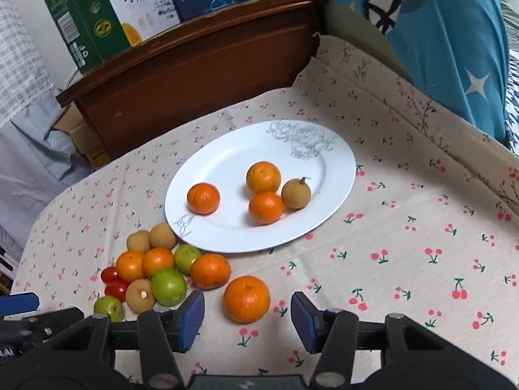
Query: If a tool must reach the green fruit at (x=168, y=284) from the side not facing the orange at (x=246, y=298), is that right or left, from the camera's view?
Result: left
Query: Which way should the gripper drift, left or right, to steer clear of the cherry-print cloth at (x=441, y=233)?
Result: left
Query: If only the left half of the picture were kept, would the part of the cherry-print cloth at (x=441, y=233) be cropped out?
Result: yes
